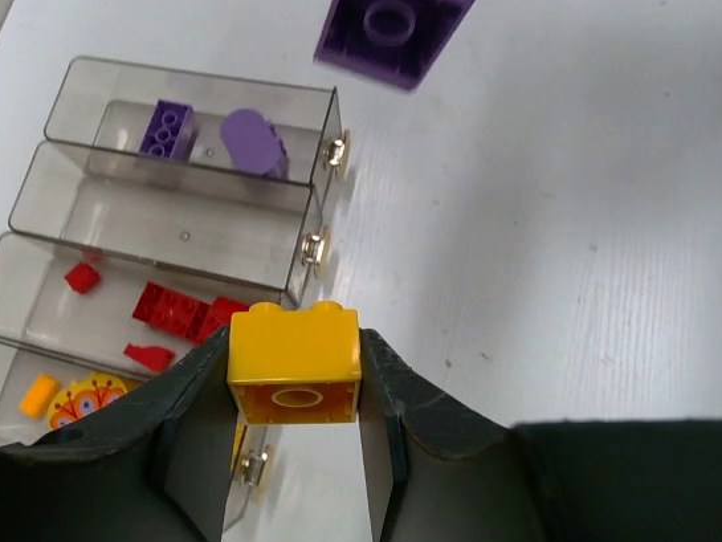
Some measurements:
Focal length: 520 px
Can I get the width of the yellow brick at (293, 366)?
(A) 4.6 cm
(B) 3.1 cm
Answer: B
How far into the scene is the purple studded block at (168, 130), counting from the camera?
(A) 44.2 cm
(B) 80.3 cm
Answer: A
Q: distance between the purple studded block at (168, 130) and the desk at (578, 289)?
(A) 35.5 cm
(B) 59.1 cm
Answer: A
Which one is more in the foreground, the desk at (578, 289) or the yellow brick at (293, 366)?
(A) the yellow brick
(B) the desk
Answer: A
